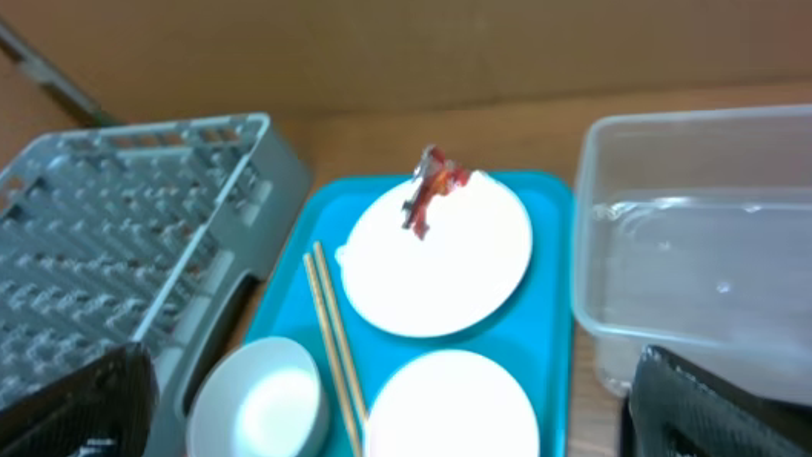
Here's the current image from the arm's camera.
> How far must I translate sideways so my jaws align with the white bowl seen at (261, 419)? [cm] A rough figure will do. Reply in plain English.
The off-center distance of the white bowl seen at (261, 419) from the gripper centerline is 12 cm left.
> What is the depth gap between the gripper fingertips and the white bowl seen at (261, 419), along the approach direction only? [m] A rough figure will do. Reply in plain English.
For the fingertips to be even with the white bowl seen at (261, 419), the arm must advance 0.24 m.
